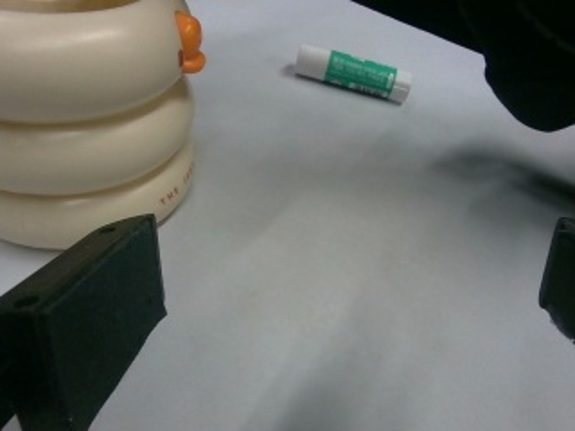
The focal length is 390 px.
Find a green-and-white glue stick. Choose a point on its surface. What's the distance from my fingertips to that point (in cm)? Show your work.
Where the fingertips would meet: pixel (347, 241), depth: about 11.4 cm
Green-and-white glue stick: pixel (356, 74), depth: about 31.8 cm
Forward = object depth - fingertip depth = 31.8 - 11.4 = 20.4 cm
Right of the fingertips: about 2.5 cm
Down from the fingertips: about -12.3 cm
Total distance = sqrt(forward^2 + right^2 + down^2) = sqrt(20.4^2 + 2.5^2 + (-12.3)^2) = 24.0 cm
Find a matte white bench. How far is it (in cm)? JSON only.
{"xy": [338, 223], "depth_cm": 22.0}
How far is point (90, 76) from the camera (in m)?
0.117
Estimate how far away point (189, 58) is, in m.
0.147
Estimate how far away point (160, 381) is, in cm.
14.3
